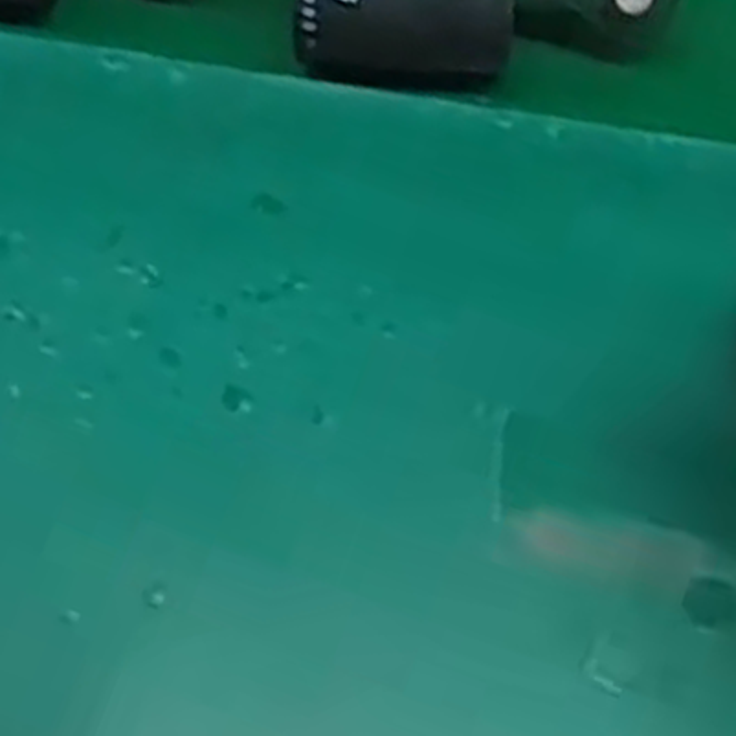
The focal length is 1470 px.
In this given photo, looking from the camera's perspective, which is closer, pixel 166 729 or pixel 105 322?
pixel 166 729

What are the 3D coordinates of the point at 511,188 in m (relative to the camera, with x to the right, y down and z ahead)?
(0.043, -0.054, 0.440)

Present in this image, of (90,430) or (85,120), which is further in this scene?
(85,120)

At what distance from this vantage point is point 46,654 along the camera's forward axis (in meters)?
0.38

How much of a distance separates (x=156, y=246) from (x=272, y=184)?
0.04 metres

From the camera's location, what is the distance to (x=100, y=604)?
0.39 metres

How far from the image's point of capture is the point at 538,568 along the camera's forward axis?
15.19 inches

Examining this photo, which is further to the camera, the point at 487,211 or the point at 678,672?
the point at 487,211

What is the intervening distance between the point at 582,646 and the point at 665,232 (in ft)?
0.42

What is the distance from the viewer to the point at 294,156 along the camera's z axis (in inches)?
17.70

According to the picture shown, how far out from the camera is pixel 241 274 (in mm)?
428

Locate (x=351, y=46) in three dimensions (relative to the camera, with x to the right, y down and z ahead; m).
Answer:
(-0.005, -0.096, 0.441)

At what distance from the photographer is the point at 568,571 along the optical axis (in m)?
0.39

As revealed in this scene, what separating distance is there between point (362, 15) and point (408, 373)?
0.352ft

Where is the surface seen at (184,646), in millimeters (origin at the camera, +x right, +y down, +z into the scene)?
(-48, 72, 380)

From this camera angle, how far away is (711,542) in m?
0.39

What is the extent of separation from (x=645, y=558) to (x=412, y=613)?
0.211 ft

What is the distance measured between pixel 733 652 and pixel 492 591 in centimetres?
6.3

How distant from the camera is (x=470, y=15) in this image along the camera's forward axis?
17.14 inches

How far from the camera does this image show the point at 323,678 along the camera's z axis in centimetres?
37.3

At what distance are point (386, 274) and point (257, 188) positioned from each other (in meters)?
0.05
